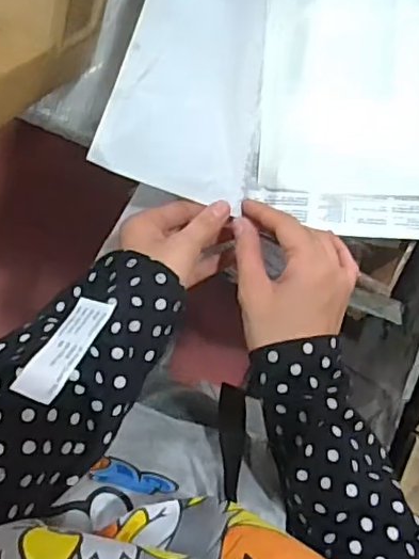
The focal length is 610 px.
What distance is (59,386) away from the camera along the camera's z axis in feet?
1.136

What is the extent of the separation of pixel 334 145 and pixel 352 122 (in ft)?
0.084

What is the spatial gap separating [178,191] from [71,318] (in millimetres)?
126

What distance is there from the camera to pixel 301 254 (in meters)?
0.410

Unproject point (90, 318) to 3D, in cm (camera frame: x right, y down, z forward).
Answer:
(-7.4, 2.4, 38.0)

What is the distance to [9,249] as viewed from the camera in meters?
1.213

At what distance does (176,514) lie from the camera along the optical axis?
1.015 feet

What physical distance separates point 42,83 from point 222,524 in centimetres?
32.4

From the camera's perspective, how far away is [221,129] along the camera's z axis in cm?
44.7

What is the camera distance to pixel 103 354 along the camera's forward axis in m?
0.369

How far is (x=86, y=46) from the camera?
516 mm

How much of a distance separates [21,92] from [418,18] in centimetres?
33.8

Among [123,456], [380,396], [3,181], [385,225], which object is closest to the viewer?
[123,456]

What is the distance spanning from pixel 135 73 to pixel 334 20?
0.699ft

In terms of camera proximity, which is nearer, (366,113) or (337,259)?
(337,259)

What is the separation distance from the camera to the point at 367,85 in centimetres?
51.7

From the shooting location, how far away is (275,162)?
51.3 centimetres

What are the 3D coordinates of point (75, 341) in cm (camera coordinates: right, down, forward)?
(-8.0, 3.7, 36.6)

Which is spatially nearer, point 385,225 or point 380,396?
point 385,225

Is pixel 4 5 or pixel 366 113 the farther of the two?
pixel 366 113

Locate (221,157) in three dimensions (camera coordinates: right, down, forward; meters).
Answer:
(0.009, -0.090, 0.448)

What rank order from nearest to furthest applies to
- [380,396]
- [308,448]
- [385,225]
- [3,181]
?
[308,448] < [385,225] < [380,396] < [3,181]

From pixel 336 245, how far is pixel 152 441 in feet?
0.657
